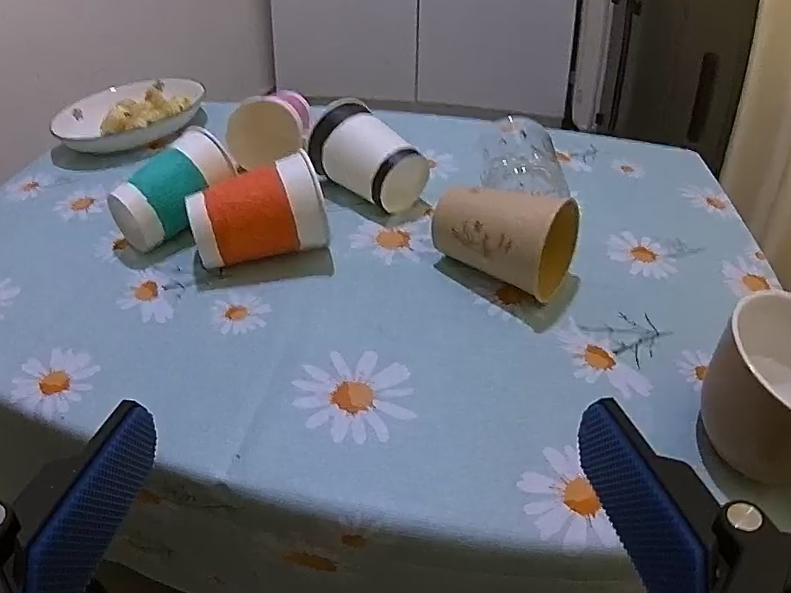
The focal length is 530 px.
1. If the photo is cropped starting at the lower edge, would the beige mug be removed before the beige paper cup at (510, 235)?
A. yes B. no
A.
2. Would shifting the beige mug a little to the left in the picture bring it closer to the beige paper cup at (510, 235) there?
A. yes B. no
A.
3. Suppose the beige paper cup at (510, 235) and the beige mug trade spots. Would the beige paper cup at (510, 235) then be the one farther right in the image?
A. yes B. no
A.
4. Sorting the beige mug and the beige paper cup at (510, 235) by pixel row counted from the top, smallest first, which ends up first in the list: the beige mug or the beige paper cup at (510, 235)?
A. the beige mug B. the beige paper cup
B.
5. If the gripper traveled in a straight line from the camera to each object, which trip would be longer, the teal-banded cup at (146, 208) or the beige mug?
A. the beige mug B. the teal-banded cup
B.
